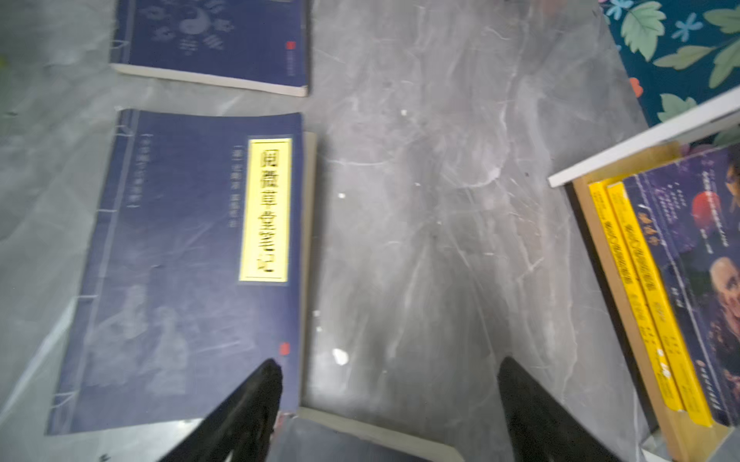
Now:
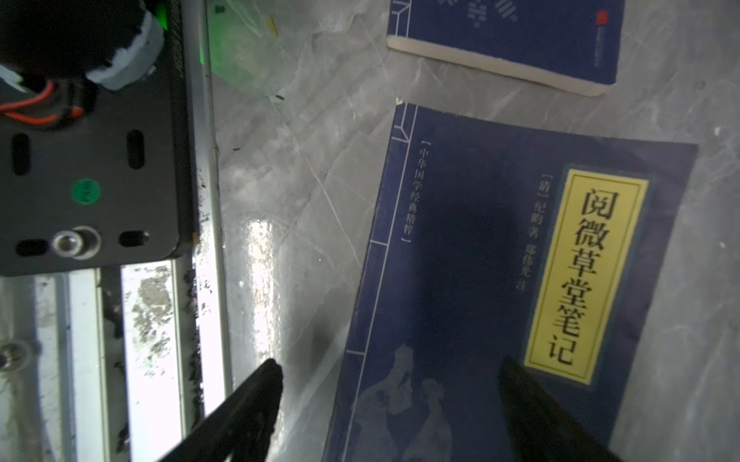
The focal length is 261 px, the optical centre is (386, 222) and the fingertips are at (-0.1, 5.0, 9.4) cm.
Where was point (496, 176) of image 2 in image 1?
[204, 152]
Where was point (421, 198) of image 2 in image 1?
[146, 174]
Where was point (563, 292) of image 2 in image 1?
[260, 222]
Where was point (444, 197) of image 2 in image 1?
[167, 171]
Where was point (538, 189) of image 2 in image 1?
[233, 156]
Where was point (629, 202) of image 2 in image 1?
[285, 154]
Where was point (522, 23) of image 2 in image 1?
[228, 51]
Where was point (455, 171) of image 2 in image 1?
[172, 152]
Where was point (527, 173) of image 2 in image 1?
[225, 146]
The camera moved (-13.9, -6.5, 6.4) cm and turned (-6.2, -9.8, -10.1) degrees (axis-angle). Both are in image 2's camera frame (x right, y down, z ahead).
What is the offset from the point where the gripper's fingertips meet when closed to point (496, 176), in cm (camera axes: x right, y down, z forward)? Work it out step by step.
Match in image 1: (204, 152)
Lens distortion: small
With the camera's turn undone = (204, 152) rotated by (6.2, 9.8, 10.1) degrees = (274, 103)
Shift in x = 274 − 496 = -222 px
Pixels from centre = 274 − 386 = -112 px
Depth = (focal length × move right − pixels from centre × move ahead) ÷ shift = (261 × (-13.9) − (-112) × 6.4) ÷ (-222) = (-3627.9 − (-716.8)) ÷ (-222) = -2911.1 ÷ (-222) = 13.1 cm
Right of the camera = (x − centre x) × depth ÷ focal length = (496 − 386) × 13.1 ÷ 261 = 5.5 cm
Down from the camera = (y − centre y) × depth ÷ focal length = (176 − 222) × 13.1 ÷ 261 = -2.3 cm
From the fingertips = (right, down, depth) − fingertips = (5.5, -2.3, 13.1) − (-0.1, 5.0, 9.4) = (5.6, -7.3, 3.7) cm
Would the fingertips close on that exact spot? no
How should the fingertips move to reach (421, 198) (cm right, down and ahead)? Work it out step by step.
Match in image 1: (146, 174)
Lens distortion: small
With the camera's turn undone = (146, 174) rotated by (6.2, 9.8, 10.1) degrees = (224, 118)
Shift in x = 224 − 421 = -197 px
Pixels from centre = 224 − 386 = -162 px
Depth = (focal length × move right − pixels from centre × move ahead) ÷ shift = (261 × (-13.9) − (-162) × 6.4) ÷ (-197) = (-3627.9 − (-1036.8)) ÷ (-197) = -2591.1 ÷ (-197) = 13.2 cm
Right of the camera = (x − centre x) × depth ÷ focal length = (421 − 386) × 13.2 ÷ 261 = 1.8 cm
Down from the camera = (y − centre y) × depth ÷ focal length = (198 − 222) × 13.2 ÷ 261 = -1.2 cm
From the fingertips = (right, down, depth) − fingertips = (1.8, -1.2, 13.2) − (-0.1, 5.0, 9.4) = (1.9, -6.2, 3.8) cm
Would the fingertips close on that exact spot? no
